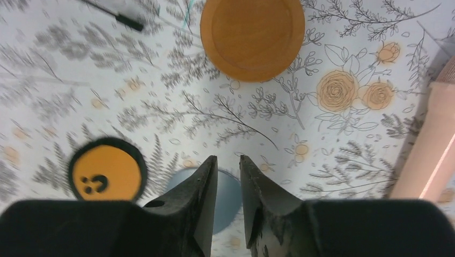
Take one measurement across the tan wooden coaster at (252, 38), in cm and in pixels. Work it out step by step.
True span: about 8.8 cm
Edges: (202, 41), (302, 41)
Span in pixels = 302 - 202 = 100 px
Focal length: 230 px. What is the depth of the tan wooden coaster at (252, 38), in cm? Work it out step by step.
Distance from the camera = focal length * true span / span in pixels = 230 * 8.8 / 100 = 20.2 cm
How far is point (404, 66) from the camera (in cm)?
21.3
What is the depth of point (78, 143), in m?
0.23
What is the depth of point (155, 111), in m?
0.23
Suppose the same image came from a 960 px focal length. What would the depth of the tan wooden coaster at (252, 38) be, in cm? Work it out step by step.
Distance from the camera = focal length * true span / span in pixels = 960 * 8.8 / 100 = 84.5 cm
